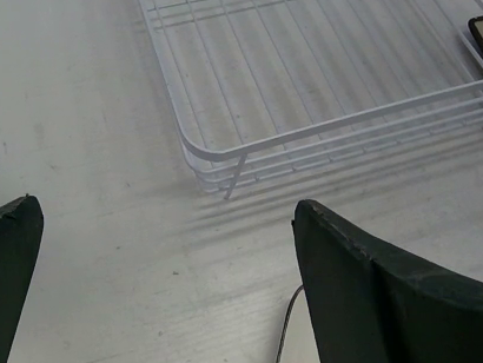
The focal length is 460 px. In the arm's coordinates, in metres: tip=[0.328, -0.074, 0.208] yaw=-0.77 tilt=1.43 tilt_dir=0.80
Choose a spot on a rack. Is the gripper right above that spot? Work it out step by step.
Rack: at (312, 47)
Spot straight below the gripper: (173, 329)
Offset right in the picture ≈ 0.129 m
Offset up in the picture ≈ 0.253 m
Picture right, in the arm's axes = (cos(yaw), sin(yaw)) = (cos(-0.77), sin(-0.77)) = (0.718, -0.696)
Picture up, in the arm's axes = (-sin(yaw), cos(yaw)) = (0.696, 0.718)
Move = offset right × picture right + offset up × picture up = 0.129 × (0.718, -0.696) + 0.253 × (0.696, 0.718) = (0.269, 0.092) m
New position = tip + move = (0.328, -0.074) + (0.269, 0.092) = (0.597, 0.018) m
Distance to move = √(0.269² + 0.092²) = 0.284 m
Lined up (within 0.02 m)? 0.284 ≥ 0.02, so no
